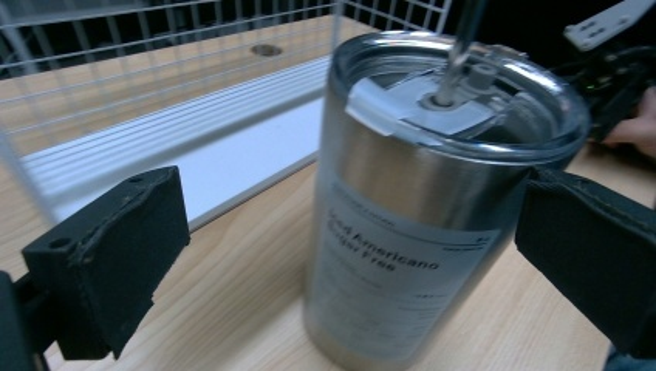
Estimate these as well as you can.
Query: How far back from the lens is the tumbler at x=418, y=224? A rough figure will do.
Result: ~12 cm
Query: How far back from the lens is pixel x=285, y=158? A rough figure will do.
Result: ~31 cm
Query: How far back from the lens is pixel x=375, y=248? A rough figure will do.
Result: ~13 cm
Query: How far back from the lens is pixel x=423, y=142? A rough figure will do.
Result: ~10 cm
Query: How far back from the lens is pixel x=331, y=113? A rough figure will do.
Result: ~12 cm
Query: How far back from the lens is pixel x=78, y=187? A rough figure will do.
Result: ~26 cm
